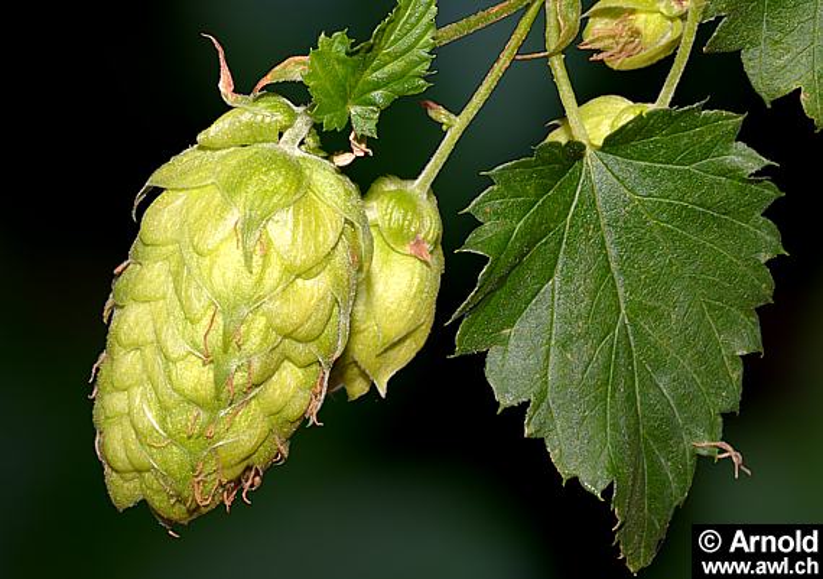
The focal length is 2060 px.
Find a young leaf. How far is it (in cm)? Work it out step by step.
Position in the image: (627, 302)
Endpoints: (627, 562), (644, 116)
Size in pixels = sqrt((644 - 627)^2 + (562 - 116)^2) = 446 px
Actual size ≈ 4.5 cm
Distance = focal length * actual size / size in pixels = 2060 * 4.5 / 446 = 20.8 cm
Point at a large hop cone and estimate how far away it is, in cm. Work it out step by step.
Position in the image: (227, 312)
Endpoints: (160, 517), (296, 110)
Size in pixels = sqrt((296 - 160)^2 + (517 - 110)^2) = 429 px
Actual size ≈ 3.8 cm
Distance = focal length * actual size / size in pixels = 2060 * 3.8 / 429 = 18.2 cm
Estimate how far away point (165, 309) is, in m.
0.180
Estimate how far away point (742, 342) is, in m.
0.207
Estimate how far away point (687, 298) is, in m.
0.205
